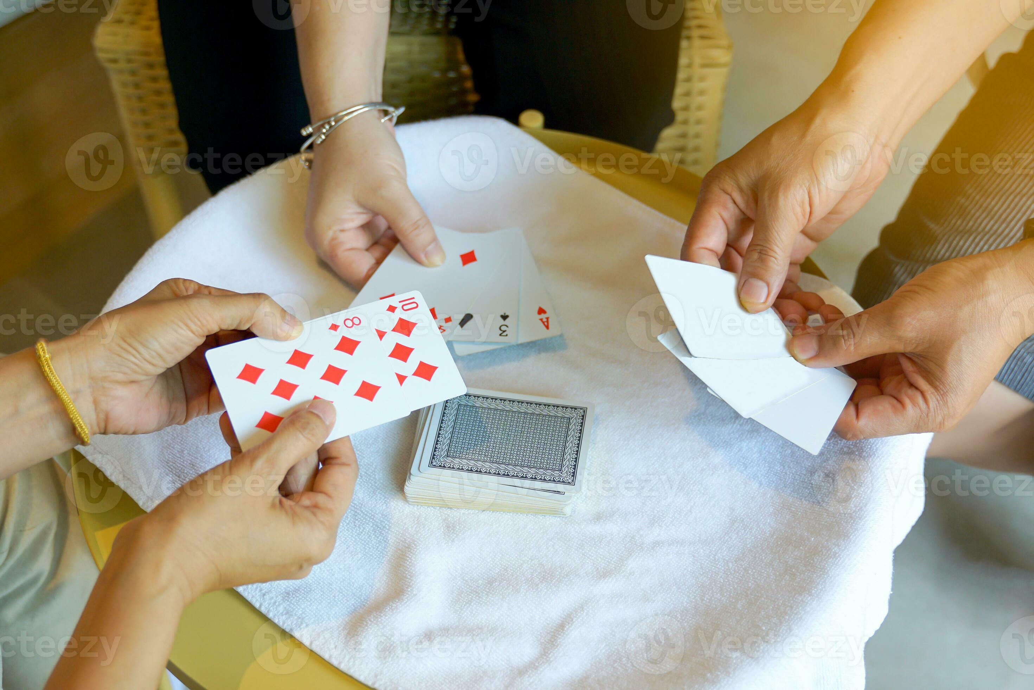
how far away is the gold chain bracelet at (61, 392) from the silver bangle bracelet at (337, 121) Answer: 0.196 m
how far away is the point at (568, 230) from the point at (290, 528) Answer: 0.236 m
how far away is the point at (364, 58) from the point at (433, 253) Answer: 0.118 m
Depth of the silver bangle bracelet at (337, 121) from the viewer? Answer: 0.480 m
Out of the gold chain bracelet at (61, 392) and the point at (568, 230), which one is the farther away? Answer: The point at (568, 230)
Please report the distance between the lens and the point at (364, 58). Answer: 0.495 m
